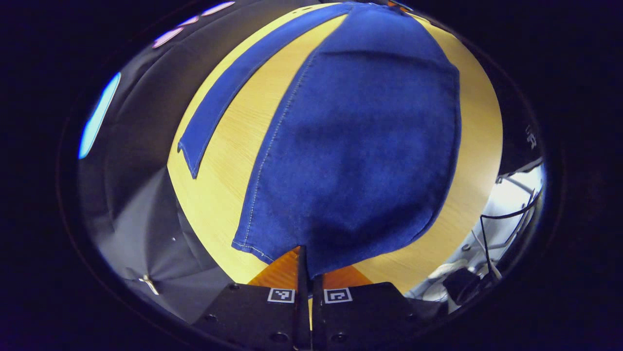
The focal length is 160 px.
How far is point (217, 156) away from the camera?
215 millimetres

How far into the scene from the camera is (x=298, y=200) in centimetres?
14.1

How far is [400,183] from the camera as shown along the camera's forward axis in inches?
3.97

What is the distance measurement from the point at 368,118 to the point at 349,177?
5.8 cm

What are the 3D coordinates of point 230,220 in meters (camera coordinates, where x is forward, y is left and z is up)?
(0.189, 0.111, -0.066)

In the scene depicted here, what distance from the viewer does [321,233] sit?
12.7cm

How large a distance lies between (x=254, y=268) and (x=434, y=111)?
27.6 centimetres

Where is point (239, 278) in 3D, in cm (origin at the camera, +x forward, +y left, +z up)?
(17.8, 11.3, -17.9)

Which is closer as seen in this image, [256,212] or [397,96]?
[397,96]

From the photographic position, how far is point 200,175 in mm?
239

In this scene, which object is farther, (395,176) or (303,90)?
(303,90)

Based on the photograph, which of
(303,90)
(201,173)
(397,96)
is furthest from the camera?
(201,173)

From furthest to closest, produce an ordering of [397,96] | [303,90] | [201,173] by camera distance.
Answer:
[201,173] > [303,90] > [397,96]

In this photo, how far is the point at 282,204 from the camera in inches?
5.90

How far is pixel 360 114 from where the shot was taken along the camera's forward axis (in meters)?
0.12

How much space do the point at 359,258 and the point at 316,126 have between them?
137 millimetres

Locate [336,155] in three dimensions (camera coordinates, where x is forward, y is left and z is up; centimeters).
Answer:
(12.7, -2.1, 2.2)

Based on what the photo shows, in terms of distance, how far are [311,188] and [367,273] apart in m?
0.11

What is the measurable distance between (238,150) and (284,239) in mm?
142

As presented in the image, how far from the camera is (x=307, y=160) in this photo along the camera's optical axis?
0.14 m

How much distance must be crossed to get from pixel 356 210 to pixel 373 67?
160 mm

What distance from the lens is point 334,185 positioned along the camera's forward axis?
126 mm

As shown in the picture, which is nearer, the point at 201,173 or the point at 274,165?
the point at 274,165
